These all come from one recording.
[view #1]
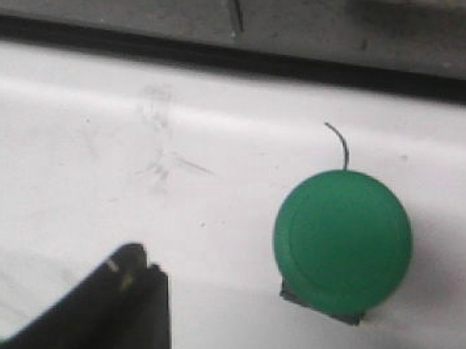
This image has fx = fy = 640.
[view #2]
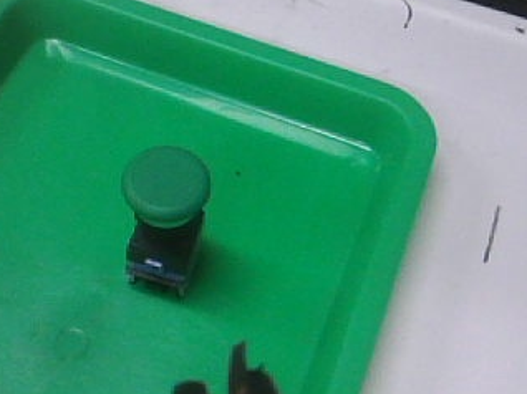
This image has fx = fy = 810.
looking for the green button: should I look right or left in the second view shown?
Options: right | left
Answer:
left
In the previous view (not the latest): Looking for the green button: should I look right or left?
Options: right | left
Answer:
right
